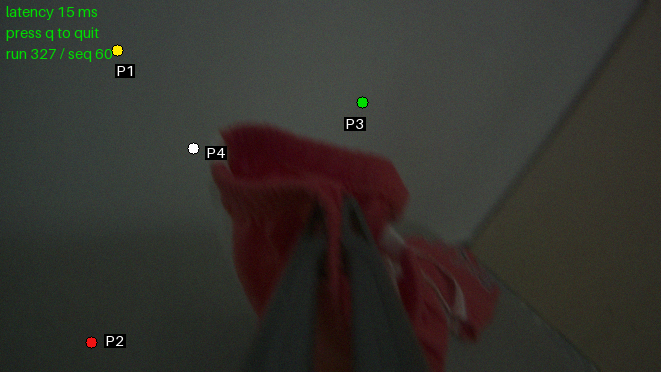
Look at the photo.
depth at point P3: 51.1 cm
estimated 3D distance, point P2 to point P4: 28.3 cm
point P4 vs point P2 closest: point P2
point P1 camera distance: 28.5 cm
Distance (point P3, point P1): 39.2 cm
